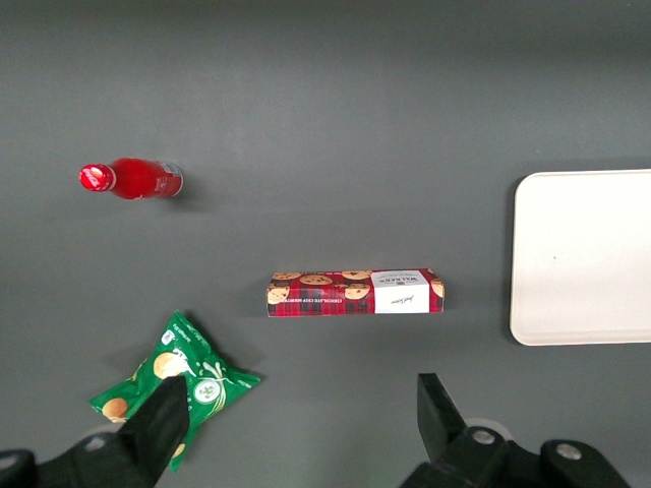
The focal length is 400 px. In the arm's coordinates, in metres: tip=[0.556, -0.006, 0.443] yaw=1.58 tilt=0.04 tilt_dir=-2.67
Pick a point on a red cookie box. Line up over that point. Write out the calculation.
Red cookie box: at (297, 299)
Spot straight below the gripper: (323, 244)
Gap right in the picture ~ -0.033 m
Gap up in the picture ~ -0.061 m
Picture right, in the arm's axes = (cos(yaw), sin(yaw)) = (cos(1.58), sin(1.58)) = (-0.009, 1.000)
Picture up, in the arm's axes = (-sin(yaw), cos(yaw)) = (-1.000, -0.009)
Move = gap right * picture right + gap up * picture up = -0.033 * (-0.009, 1.000) + (-0.061) * (-1.000, -0.009) = (0.061, -0.032) m
Target = tip + move = (0.556, -0.006) + (0.061, -0.032) = (0.617, -0.038) m
Distance to move = sqrt(0.061**2 + (-0.032)**2) = 0.069 m
Lined up already (within 0.02 m)? 0.069 >= 0.02, so no
